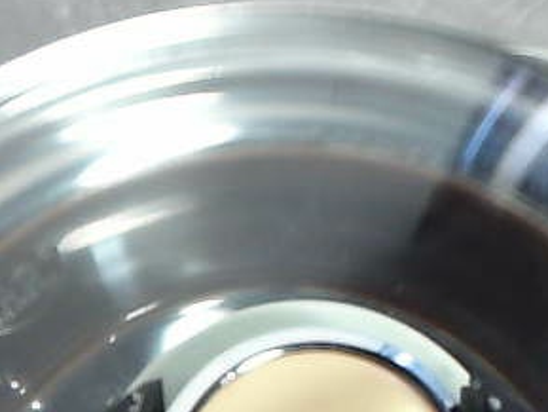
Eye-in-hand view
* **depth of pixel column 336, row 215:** 7.5 in
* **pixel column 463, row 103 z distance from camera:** 7.0 in
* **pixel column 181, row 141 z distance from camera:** 7.3 in
